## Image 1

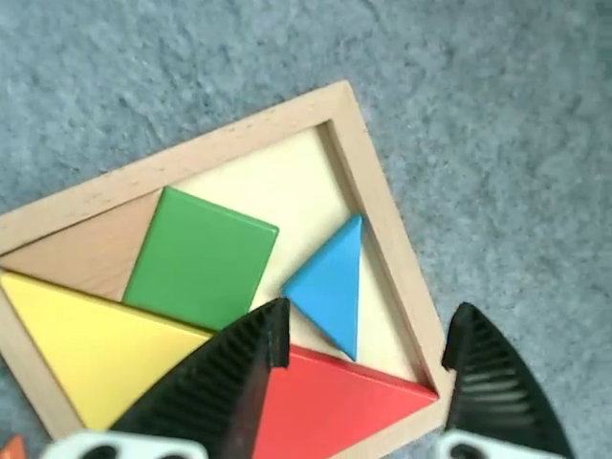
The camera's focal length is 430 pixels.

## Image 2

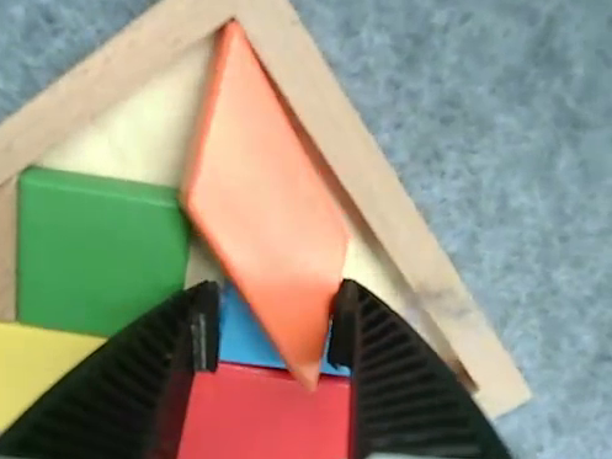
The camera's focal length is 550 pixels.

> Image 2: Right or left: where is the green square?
left
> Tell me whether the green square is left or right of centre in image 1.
left
